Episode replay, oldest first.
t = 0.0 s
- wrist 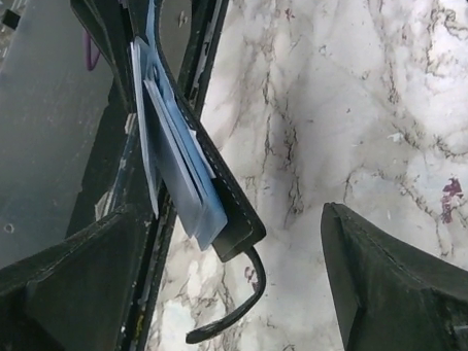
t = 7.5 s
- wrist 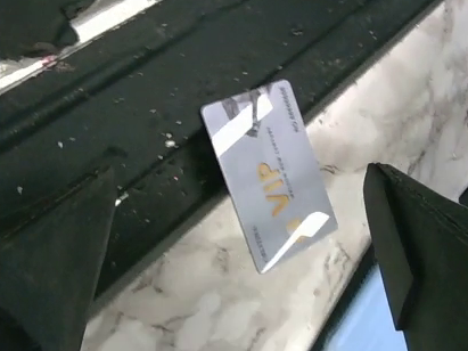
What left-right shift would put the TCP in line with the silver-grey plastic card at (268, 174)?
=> 10mm right
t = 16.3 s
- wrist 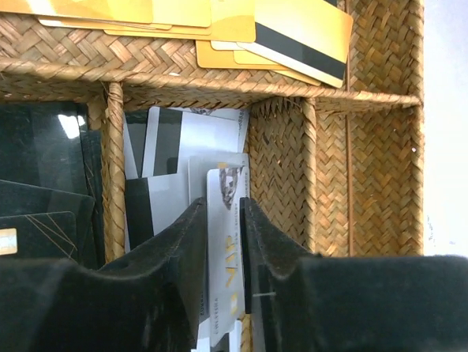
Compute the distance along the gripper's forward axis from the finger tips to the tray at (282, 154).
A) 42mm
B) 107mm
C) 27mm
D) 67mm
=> C
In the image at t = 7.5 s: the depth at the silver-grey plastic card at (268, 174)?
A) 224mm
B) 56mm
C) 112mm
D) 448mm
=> A
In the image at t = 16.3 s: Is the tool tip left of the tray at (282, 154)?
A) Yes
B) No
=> A
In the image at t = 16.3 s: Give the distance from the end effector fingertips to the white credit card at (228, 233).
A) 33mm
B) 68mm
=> A
